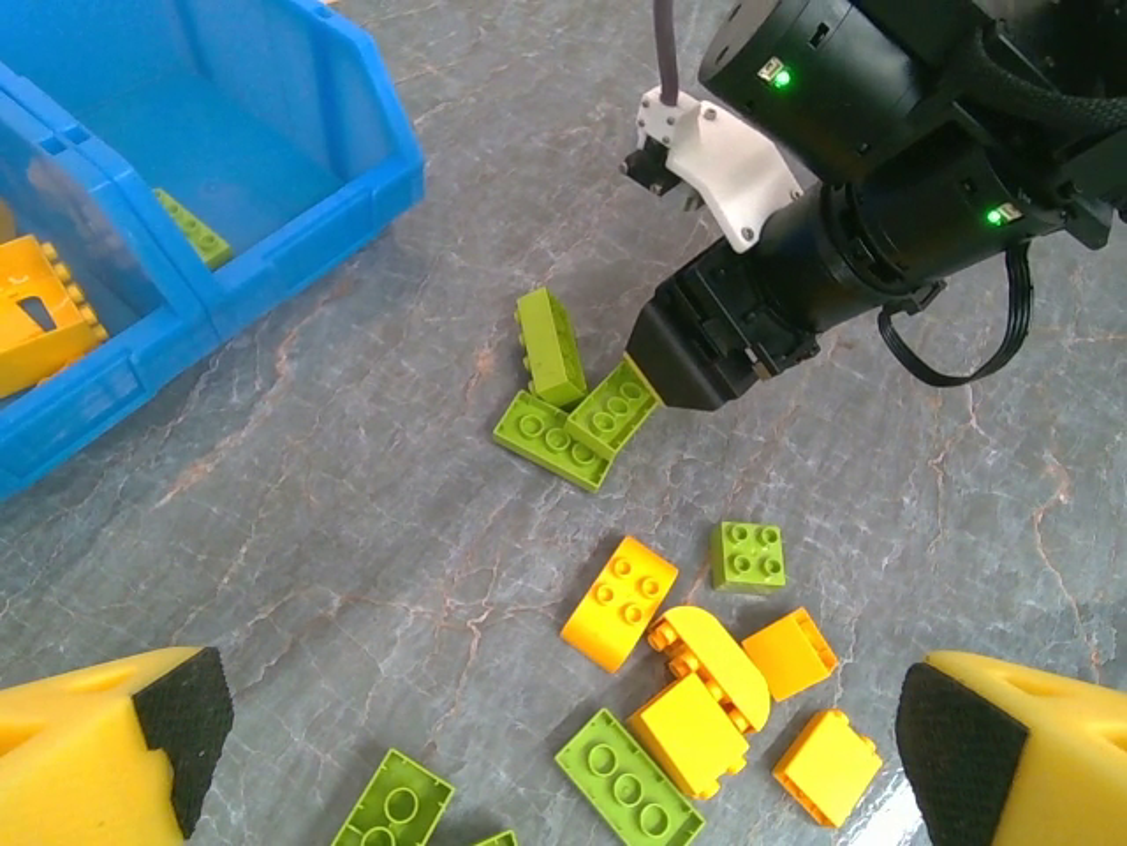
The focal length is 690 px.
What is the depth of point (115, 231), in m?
0.302
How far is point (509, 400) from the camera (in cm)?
39.7
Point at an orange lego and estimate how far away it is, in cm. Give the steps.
Location: (608, 624)
Endpoints: (587, 654), (655, 554)
Span in pixels = √((655 − 587)² + (654 − 554)²) = 121 px
Physical span ≈ 5.9 cm
Distance from the camera = focal length × physical span ÷ span in pixels = 690 × 5.9 ÷ 121 = 33.6 cm
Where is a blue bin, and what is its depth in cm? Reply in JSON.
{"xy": [256, 110], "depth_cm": 46.5}
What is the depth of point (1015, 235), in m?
0.222
